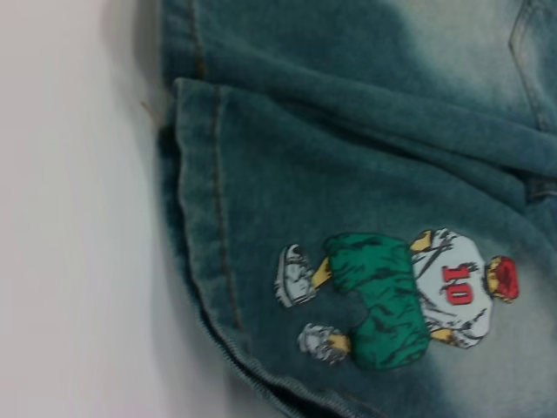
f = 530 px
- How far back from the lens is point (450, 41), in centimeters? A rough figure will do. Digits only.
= 31
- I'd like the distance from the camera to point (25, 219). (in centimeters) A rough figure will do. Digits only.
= 16
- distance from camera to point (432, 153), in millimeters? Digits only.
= 251
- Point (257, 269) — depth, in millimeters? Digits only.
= 196
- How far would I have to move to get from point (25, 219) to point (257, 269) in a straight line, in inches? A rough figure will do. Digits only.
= 3
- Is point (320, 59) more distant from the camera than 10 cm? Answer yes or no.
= Yes
